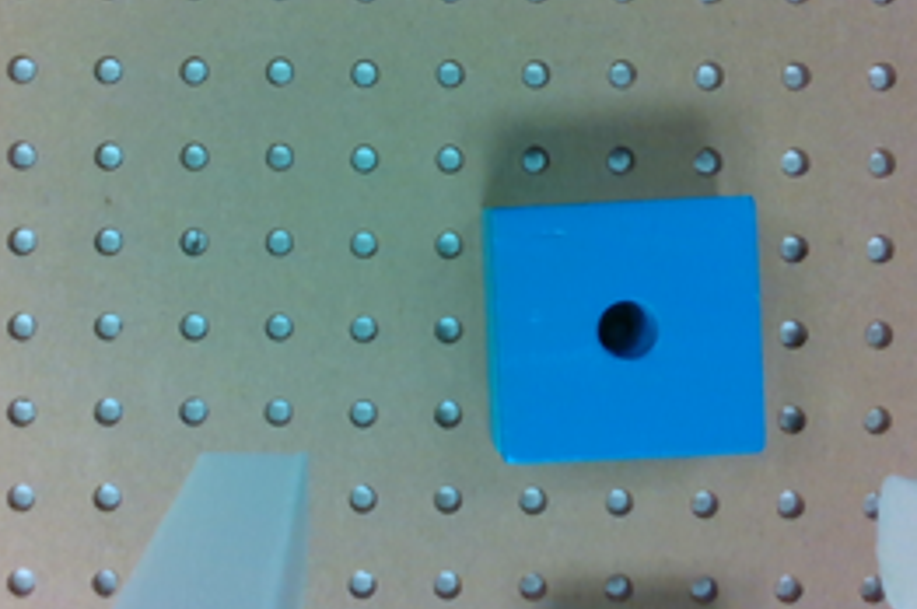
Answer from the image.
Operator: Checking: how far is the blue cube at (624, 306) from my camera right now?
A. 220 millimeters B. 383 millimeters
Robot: B. 383 millimeters
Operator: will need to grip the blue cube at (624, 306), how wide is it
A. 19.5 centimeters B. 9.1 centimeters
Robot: B. 9.1 centimeters
